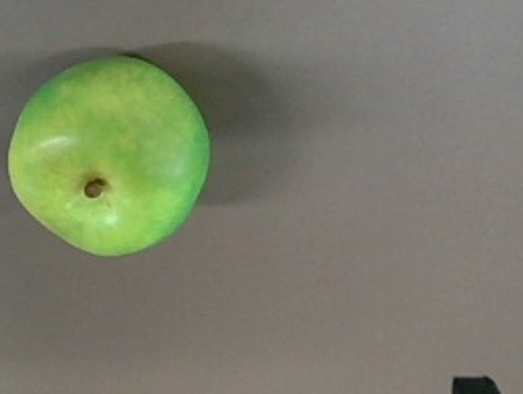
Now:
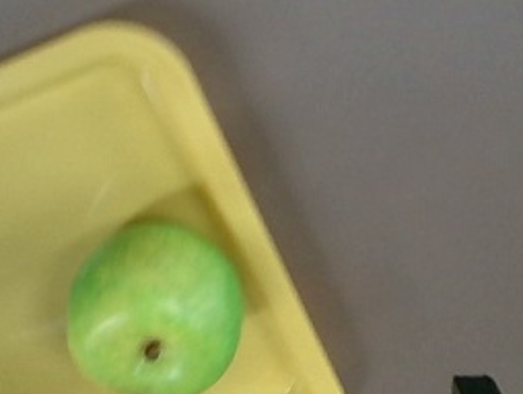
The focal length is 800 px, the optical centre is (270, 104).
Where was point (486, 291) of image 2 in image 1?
out of view
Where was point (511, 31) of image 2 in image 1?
[48, 61]
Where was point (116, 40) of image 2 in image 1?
out of view
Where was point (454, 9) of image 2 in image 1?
out of view
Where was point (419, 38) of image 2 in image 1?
out of view
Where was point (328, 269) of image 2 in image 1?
out of view
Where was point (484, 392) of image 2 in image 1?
on the gripper
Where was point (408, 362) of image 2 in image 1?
out of view
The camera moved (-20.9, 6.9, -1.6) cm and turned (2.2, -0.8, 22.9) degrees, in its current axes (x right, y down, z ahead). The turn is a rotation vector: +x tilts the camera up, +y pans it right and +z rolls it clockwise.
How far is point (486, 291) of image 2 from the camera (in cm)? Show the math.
In image 1: out of view, so can't triangulate
Depth by eye ≈ 43.6 cm
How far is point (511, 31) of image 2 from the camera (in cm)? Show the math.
In image 1: (48, 61)
Lens distortion: small
With the camera's turn undone = (48, 61) rotated by (-2.2, 0.8, -22.9) degrees = (66, 178)
Shift in x = 66 - 511 = -445 px
Pixels from centre = 66 - 270 = -204 px
Depth = (focal length · move right - pixels from centre · move ahead) / shift = (800 · (-20.9) - (-204) · (-1.6)) / (-445) = (-16720 - 326.4) / (-445) = -17046.4 / (-445) = 38.3 cm
